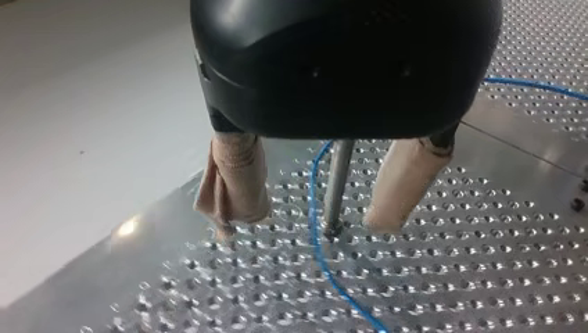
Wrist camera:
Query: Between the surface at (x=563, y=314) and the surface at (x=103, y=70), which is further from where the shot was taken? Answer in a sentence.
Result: The surface at (x=103, y=70) is the farther one.
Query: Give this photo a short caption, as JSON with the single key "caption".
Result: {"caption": "Gripper with wrapped fingers above a perforated metal surface"}
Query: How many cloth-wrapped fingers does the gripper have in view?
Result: Two
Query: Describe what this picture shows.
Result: A black robot gripper with two fingers wrapped in beige fabric hangs over a shiny metal surface full of holes, with a metal rod and a blue cable below it.
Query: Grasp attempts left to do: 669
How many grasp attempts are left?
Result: 669 grasp attempts
